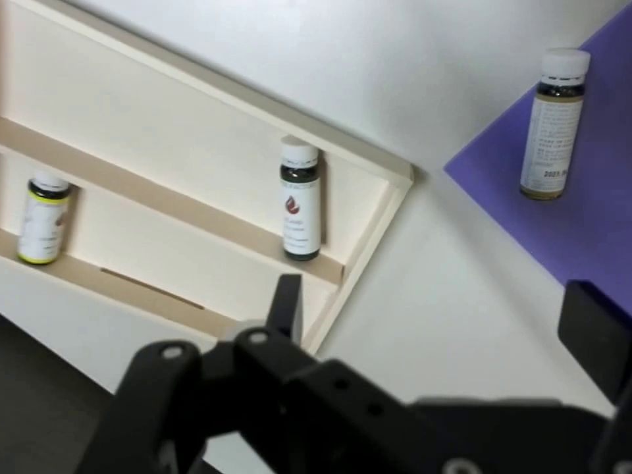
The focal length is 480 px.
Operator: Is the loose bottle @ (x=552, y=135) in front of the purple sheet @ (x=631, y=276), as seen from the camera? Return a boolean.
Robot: true
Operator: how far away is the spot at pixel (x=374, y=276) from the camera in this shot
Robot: 33.7 cm
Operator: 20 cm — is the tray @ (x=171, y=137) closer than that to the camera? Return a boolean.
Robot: false
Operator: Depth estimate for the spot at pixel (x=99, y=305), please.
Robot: 38.9 cm
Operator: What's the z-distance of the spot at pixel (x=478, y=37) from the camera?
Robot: 25.0 cm
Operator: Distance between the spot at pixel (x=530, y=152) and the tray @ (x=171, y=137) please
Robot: 21.3 cm
